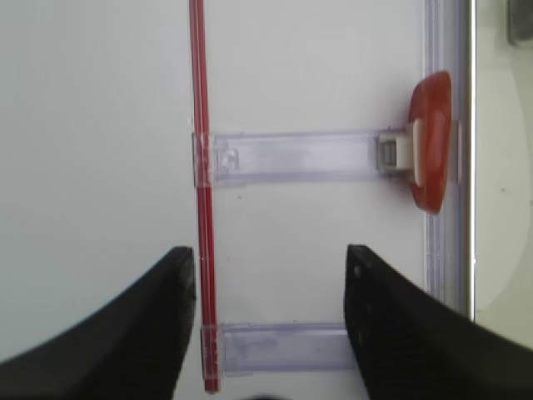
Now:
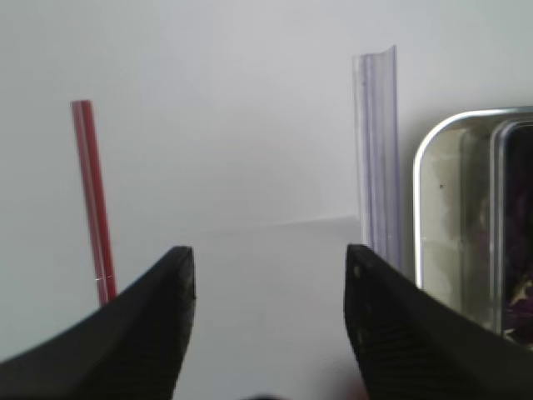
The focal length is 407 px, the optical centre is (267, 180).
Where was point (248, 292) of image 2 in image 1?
[322, 14]
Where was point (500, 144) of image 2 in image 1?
out of view
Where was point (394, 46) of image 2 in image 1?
out of view
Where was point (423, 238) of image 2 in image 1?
out of view
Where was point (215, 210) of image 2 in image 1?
out of view
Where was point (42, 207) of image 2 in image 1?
out of view
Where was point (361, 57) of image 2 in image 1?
out of view
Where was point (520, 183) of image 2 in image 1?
out of view
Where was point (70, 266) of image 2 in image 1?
out of view
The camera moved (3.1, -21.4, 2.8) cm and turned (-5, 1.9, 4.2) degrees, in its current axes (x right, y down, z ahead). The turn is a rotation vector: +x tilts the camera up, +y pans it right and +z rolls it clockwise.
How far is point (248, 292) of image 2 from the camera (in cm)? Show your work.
In image 1: (322, 14)
Lens distortion: small
Corrected for the turn = (322, 14) rotated by (5, -1.9, -4.2) degrees = (296, -32)
Shift in y = -32 - 292 = -324 px
Pixels from centre = -32 - 180 = -212 px
Depth = (focal length * move down - pixels from centre * move ahead) / shift = (407 * (-21.4) - (-212) * 2.8) / (-324) = (-8709.8 - (-593.6)) / (-324) = -8116.2 / (-324) = 25.1 cm
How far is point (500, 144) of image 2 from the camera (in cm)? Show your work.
In image 1: out of view, so can't triangulate
Depth by eye ≈ 21.5 cm
